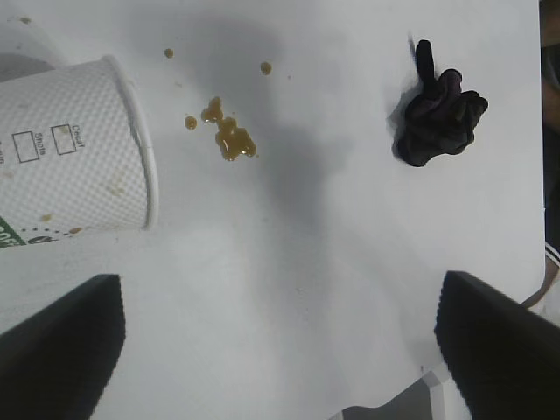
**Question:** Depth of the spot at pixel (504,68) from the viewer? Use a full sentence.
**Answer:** Seen from the camera, the spot at pixel (504,68) lies at a depth of 51.4 cm.

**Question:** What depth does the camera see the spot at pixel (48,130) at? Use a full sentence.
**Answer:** In camera coordinates, the spot at pixel (48,130) has a depth of 18.0 cm.

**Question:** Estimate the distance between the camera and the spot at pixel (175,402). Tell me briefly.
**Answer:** The spot at pixel (175,402) sits 29.1 cm from the camera.

